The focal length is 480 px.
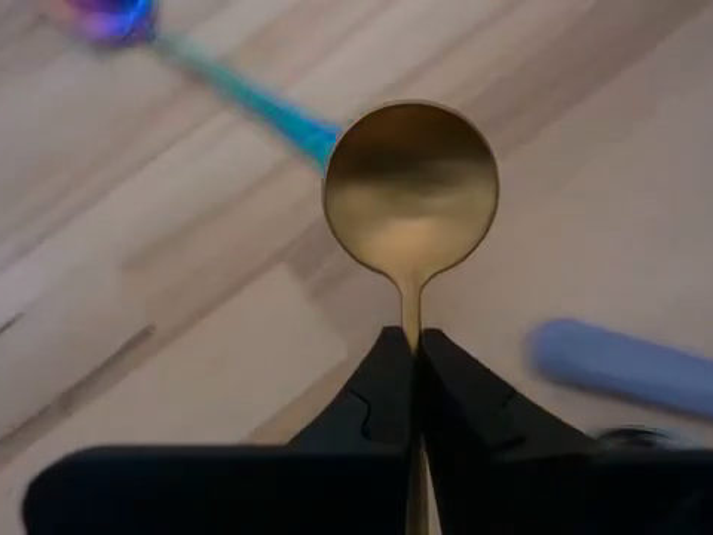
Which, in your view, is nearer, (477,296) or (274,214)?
(477,296)

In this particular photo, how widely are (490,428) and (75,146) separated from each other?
0.203m

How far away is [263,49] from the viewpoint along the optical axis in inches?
7.80

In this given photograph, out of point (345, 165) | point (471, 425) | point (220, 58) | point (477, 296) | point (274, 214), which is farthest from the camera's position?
point (220, 58)

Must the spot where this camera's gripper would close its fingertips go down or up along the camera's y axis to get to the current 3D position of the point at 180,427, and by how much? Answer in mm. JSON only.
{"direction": "down", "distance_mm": 30}

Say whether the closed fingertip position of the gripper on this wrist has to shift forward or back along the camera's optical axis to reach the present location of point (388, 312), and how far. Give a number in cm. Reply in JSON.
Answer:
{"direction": "forward", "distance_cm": 4.3}

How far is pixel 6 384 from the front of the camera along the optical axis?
6.62 inches

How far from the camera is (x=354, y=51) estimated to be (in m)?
0.189

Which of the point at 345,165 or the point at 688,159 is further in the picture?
the point at 688,159

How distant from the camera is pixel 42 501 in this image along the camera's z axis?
0.116 feet

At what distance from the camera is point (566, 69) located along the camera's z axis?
16.9 cm

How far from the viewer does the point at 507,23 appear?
18.0 cm

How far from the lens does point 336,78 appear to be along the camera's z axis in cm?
18.6

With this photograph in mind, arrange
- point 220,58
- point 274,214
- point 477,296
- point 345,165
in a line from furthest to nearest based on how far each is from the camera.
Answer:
point 220,58, point 274,214, point 477,296, point 345,165

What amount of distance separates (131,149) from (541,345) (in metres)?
0.168

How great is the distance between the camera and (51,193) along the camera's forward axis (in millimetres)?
193

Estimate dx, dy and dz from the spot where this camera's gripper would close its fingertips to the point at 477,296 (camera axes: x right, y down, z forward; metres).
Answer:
(0.023, -0.011, 0.039)

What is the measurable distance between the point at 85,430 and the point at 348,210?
4.61 inches

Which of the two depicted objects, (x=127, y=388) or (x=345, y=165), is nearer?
(x=345, y=165)

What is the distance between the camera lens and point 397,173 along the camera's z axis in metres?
0.112

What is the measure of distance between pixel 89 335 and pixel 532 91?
17.7cm

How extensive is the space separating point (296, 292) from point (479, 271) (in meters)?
0.059

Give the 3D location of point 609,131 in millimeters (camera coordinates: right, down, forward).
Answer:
(85, -46, 158)

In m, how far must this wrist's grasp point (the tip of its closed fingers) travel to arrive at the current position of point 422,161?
0.044

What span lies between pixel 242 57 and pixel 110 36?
0.221 feet

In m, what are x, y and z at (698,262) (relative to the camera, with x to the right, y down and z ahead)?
(0.102, -0.002, 0.139)

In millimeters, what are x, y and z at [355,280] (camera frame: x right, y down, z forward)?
(0, 4, 157)
